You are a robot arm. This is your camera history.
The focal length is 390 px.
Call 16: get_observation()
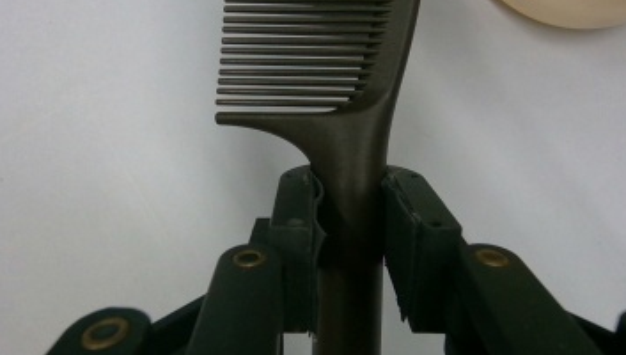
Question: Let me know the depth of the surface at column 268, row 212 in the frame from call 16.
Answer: 0.152 m

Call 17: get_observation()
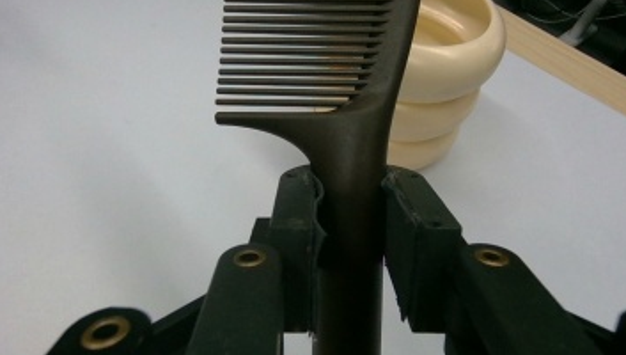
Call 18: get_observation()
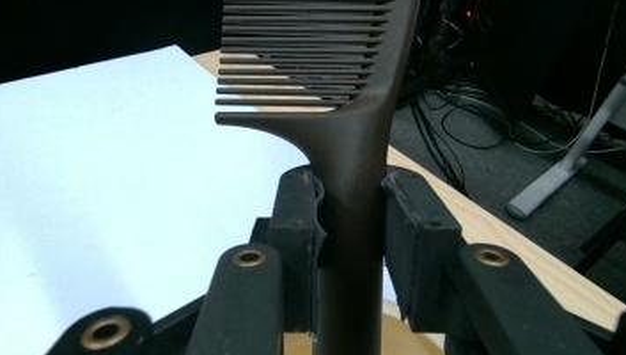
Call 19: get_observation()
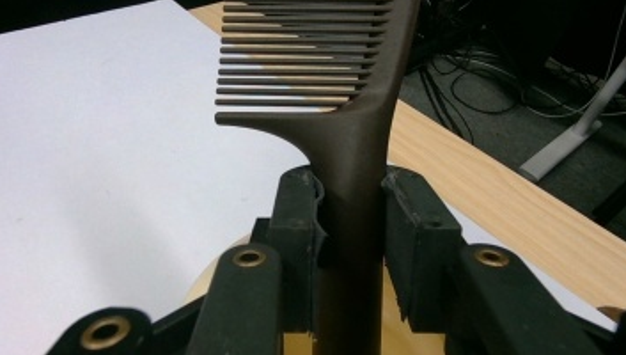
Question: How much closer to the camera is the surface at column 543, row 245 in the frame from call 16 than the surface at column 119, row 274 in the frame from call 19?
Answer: 0.065 m

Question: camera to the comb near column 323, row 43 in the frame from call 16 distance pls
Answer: 0.084 m

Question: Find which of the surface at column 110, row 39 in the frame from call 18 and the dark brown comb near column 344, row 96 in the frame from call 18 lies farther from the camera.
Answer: The surface at column 110, row 39 in the frame from call 18

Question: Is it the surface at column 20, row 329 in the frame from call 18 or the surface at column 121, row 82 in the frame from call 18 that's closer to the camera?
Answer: The surface at column 20, row 329 in the frame from call 18

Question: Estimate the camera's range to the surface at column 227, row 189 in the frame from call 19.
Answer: 0.270 m

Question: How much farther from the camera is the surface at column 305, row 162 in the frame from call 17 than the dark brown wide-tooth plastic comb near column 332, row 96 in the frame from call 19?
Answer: 0.175 m

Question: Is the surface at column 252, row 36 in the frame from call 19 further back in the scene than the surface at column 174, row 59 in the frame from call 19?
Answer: No

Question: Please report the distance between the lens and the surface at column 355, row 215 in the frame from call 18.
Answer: 0.091 m

